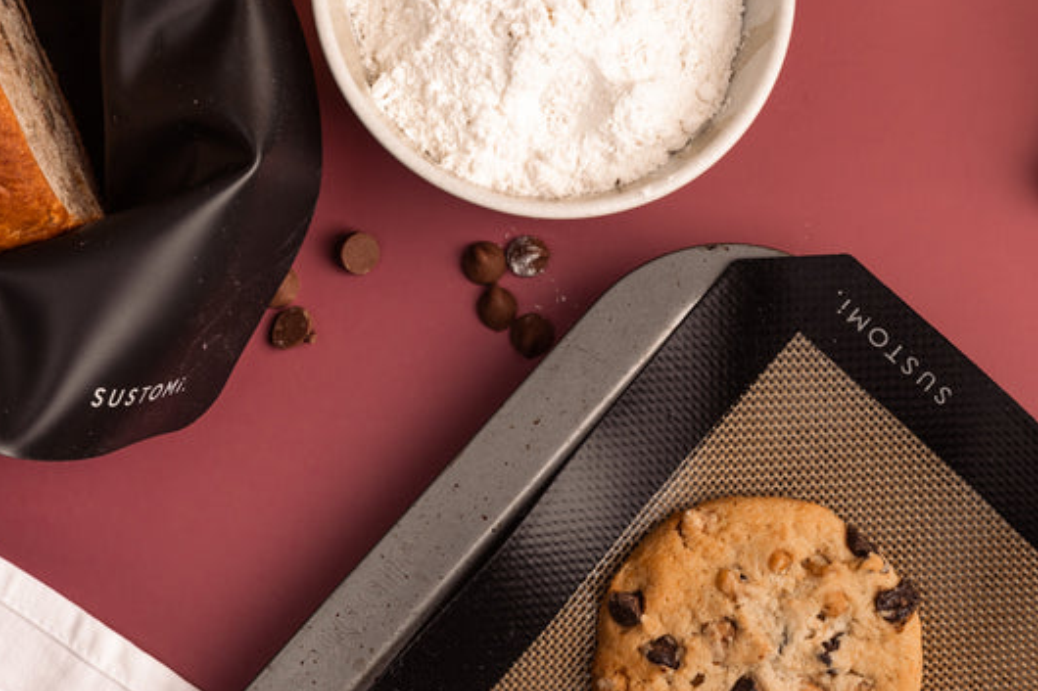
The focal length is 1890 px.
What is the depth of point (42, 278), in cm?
42.2
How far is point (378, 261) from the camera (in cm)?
50.3
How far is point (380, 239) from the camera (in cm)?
50.4
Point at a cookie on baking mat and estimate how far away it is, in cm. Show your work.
Location: (756, 658)
Edge pixels: (596, 646), (921, 670)
Apparent size = √((921 - 596)² + (670 - 646)²) = 326 px
Physical size ≈ 8.2 cm
Distance from the camera = focal length × physical size / apparent size = 1890 × 8.2 / 326 = 47.5 cm
